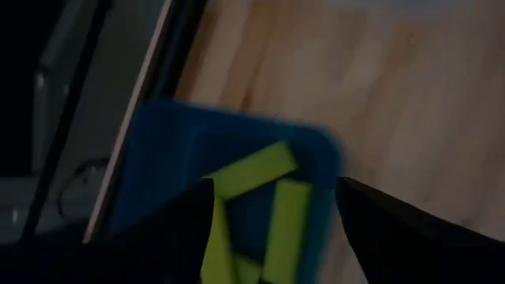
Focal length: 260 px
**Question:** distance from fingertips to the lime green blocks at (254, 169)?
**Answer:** 7.2cm

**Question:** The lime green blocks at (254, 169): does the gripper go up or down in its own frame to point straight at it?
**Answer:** down

